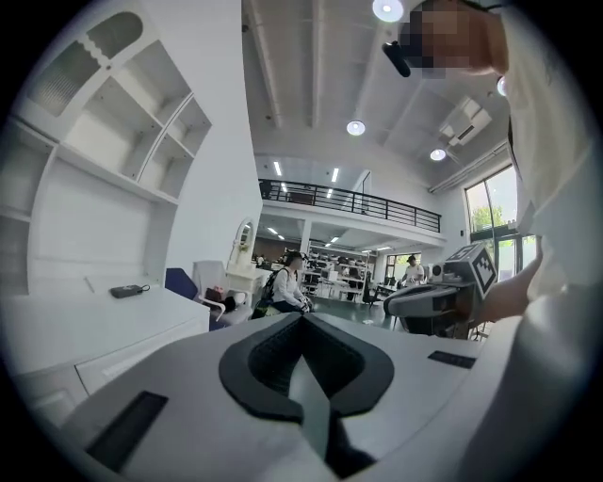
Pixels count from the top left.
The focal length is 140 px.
I want to know how far point (255, 232) is from the camera.
Answer:
2.63 meters
What is the depth value of point (343, 221)?
Answer:
4.55 meters
Point (189, 148) or point (431, 253): which one is nearer the camera?
Answer:
point (189, 148)
